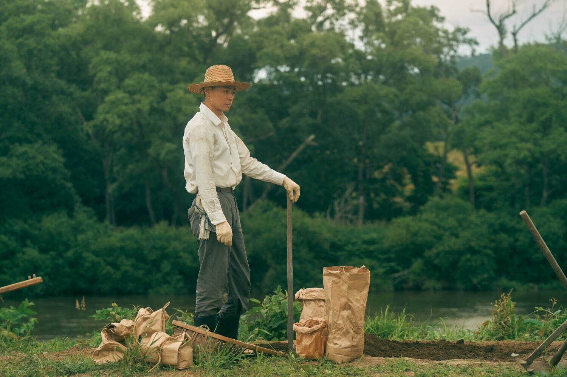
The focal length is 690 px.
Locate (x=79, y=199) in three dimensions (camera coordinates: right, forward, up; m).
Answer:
(-8.74, 29.42, -0.49)

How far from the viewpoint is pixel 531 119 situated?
1211 inches

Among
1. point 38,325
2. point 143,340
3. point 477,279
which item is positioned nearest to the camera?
point 143,340

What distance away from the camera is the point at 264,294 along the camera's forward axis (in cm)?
2453

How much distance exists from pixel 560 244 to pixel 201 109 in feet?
84.7

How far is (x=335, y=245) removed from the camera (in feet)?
90.9

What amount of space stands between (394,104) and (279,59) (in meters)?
6.37

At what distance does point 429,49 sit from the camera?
3681 centimetres

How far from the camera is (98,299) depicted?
23.9m

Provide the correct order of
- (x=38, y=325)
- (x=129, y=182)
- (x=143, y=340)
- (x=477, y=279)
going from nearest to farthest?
(x=143, y=340) → (x=38, y=325) → (x=477, y=279) → (x=129, y=182)

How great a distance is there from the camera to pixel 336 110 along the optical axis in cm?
3312

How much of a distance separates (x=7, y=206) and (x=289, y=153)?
13.4m

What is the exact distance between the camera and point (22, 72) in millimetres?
27328

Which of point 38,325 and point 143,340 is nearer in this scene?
point 143,340

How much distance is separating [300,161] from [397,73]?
660 cm

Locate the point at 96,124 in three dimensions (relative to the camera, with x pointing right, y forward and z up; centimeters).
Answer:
(-771, 2831, 265)

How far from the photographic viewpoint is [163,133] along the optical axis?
28.2 m

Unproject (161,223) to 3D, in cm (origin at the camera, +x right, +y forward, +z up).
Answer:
(-494, 2791, -141)

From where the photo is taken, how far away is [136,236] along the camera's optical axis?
2650 centimetres

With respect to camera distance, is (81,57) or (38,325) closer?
(38,325)

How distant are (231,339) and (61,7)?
99.6ft

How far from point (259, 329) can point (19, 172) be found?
23019 mm
